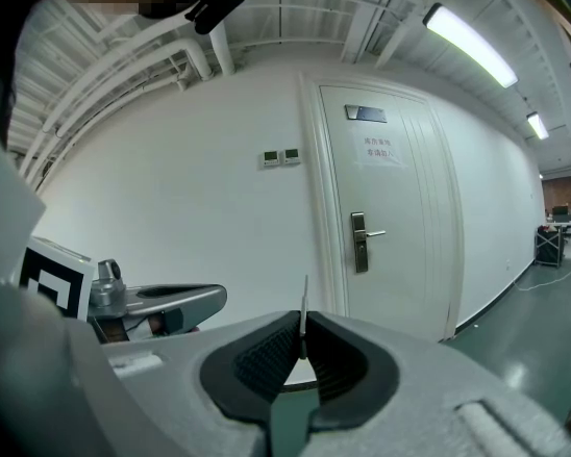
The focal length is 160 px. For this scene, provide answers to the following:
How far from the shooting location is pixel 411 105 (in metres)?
0.761

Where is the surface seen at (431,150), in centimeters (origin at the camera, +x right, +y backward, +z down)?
(99.0, -75.4, -55.8)

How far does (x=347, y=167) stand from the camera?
0.784 m

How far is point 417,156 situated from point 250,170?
1.034 m

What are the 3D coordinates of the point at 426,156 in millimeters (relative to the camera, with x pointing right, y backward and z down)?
(925, -758, -496)

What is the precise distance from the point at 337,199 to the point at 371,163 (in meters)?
0.304

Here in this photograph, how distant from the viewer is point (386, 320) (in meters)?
0.771

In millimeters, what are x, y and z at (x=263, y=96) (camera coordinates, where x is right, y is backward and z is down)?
(-154, -793, -789)

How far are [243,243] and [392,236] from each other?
0.817 m

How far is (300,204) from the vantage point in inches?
30.94

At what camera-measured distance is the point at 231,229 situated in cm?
79.5

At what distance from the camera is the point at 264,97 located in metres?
0.792

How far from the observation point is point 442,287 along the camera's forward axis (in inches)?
29.48

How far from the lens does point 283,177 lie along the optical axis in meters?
0.788

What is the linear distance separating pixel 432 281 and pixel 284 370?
1219 mm

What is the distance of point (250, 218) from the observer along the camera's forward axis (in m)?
0.793

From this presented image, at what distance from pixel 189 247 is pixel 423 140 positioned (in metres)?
1.618

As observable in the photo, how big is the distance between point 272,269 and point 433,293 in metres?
1.097
